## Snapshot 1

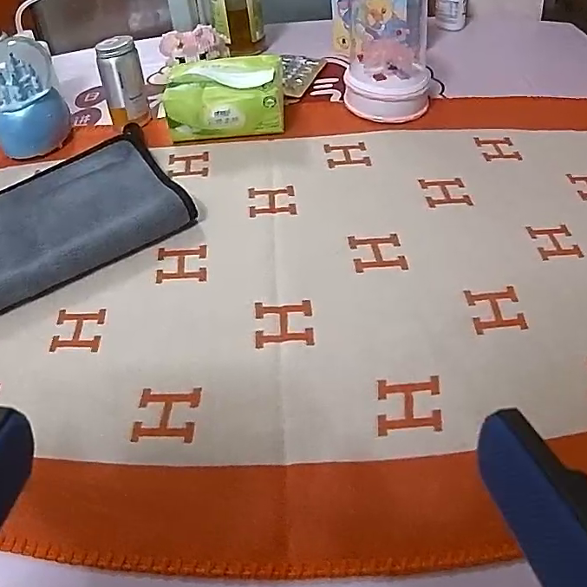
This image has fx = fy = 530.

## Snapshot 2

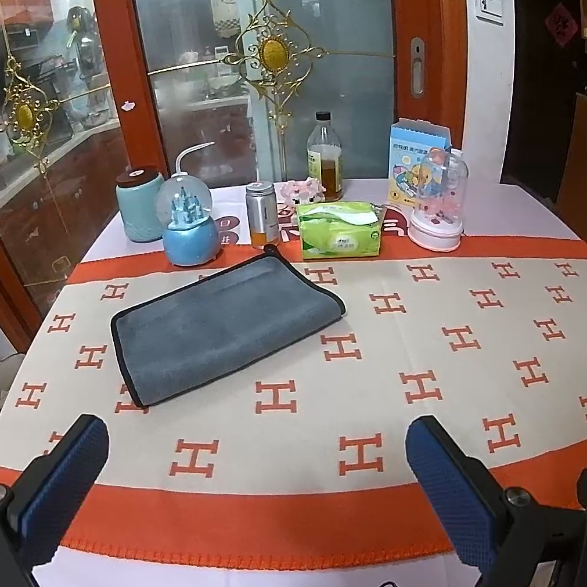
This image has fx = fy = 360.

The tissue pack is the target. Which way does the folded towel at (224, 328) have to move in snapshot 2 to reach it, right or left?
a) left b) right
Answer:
b)
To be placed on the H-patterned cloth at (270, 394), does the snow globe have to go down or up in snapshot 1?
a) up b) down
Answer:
b)
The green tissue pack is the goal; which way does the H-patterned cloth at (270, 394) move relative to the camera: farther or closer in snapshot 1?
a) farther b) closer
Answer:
a)
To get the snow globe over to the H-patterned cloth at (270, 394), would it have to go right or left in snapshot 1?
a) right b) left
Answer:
b)
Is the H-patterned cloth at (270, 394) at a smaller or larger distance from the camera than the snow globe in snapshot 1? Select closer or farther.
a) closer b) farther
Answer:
a)
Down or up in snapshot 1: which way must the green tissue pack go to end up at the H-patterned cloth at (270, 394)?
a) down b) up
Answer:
a)
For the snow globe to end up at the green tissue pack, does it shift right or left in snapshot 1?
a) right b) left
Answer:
b)
